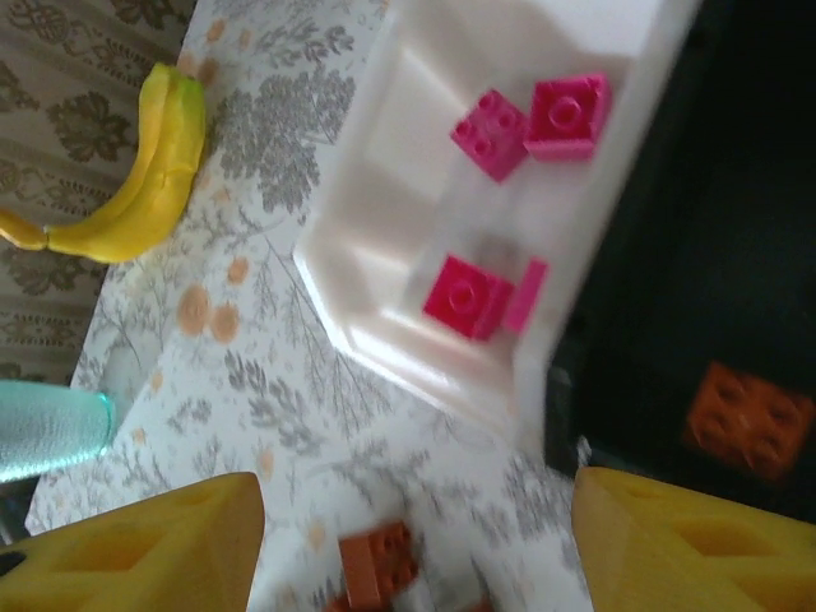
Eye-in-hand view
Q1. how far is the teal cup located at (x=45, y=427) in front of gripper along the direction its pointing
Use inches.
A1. 8.9 inches.

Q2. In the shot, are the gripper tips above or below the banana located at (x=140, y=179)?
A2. Below.

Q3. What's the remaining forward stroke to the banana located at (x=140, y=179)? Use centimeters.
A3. 32.8 centimeters.

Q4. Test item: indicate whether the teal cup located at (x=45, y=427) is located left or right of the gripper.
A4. Left.

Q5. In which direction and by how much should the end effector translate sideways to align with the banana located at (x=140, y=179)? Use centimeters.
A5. 21.3 centimeters to the left.

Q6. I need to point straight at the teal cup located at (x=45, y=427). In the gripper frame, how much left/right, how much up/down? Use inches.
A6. 10.8 inches to the left, then 6.6 inches down.

